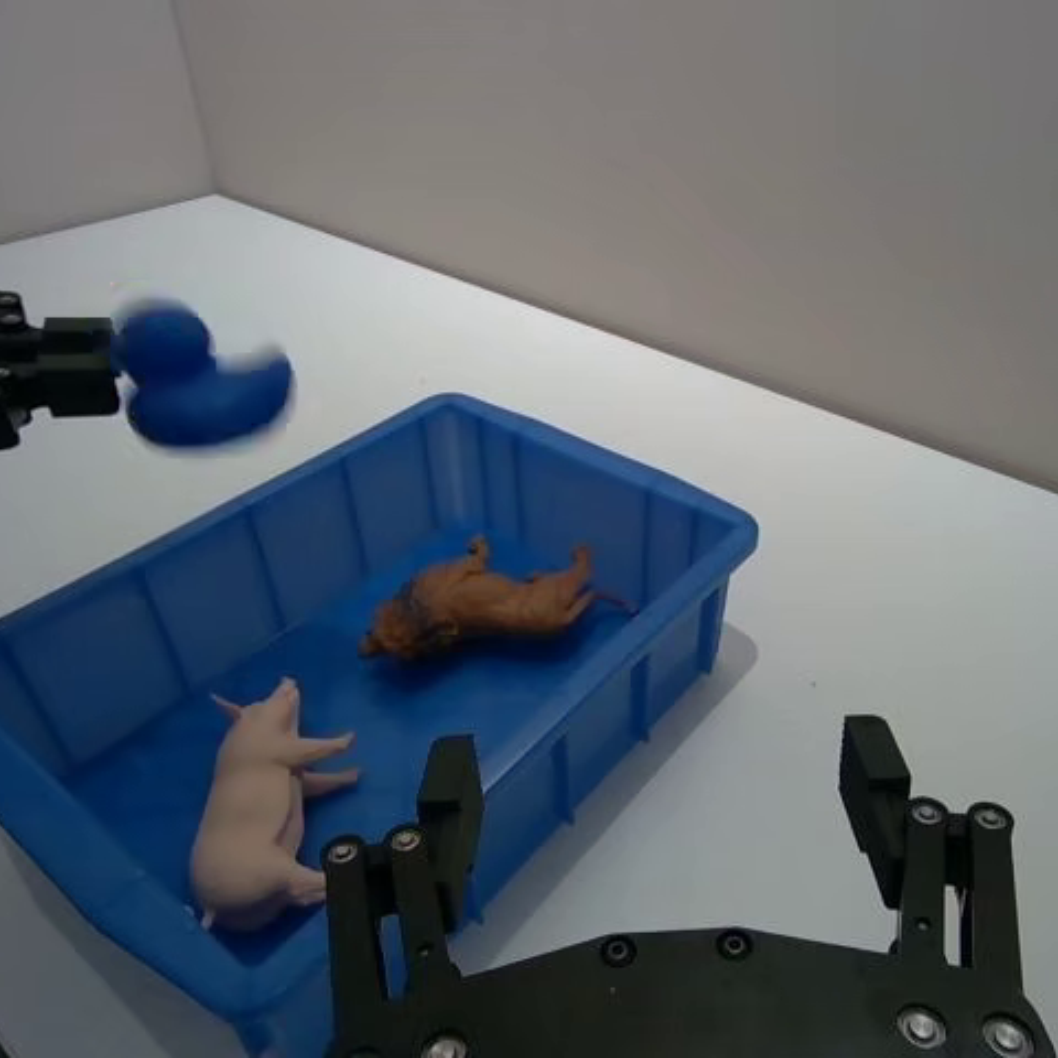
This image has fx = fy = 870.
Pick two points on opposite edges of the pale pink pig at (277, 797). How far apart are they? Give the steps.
Actual size ≈ 8.7 cm
Edge pixels: (259, 927), (294, 681)
Apparent size = sqrt((294 - 259)^2 + (927 - 681)^2) = 248 px
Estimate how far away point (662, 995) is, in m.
0.110
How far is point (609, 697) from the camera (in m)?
0.302
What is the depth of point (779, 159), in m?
0.513
